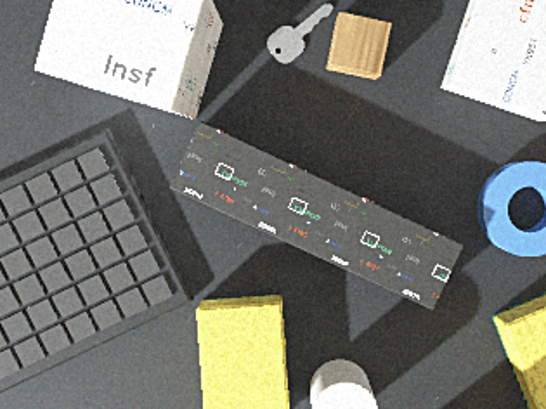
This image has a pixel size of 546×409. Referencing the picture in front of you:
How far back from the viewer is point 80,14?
45.4cm

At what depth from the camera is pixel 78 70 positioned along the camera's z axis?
45.6 centimetres

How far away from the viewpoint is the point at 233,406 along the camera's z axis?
0.564 m

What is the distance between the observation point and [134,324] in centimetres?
58.3

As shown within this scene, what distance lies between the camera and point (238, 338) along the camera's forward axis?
1.840 feet

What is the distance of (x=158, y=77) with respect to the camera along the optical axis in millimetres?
456

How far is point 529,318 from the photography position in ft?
1.825

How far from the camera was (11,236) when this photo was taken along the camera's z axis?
577mm

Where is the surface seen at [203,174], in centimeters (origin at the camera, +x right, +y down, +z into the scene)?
(-4.4, -2.0, 55.2)

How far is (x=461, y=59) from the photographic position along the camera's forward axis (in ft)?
1.817
